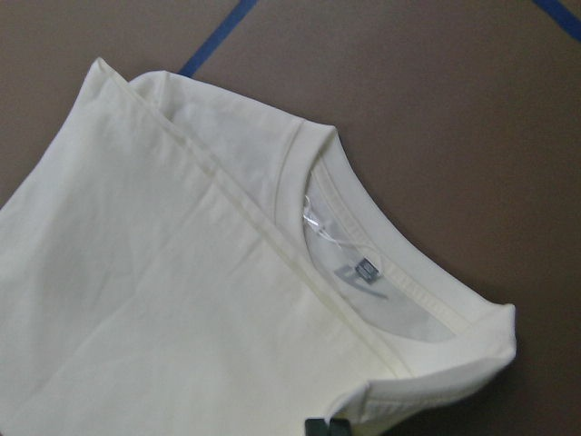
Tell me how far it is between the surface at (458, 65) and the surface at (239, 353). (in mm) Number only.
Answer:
247
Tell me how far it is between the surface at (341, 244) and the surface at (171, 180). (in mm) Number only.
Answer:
135
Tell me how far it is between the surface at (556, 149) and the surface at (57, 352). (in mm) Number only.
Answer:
395
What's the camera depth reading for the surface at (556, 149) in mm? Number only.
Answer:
263
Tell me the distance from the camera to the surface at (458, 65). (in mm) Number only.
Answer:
274
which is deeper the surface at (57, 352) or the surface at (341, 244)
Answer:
surface at (57, 352)
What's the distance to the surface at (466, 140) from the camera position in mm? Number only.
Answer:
273
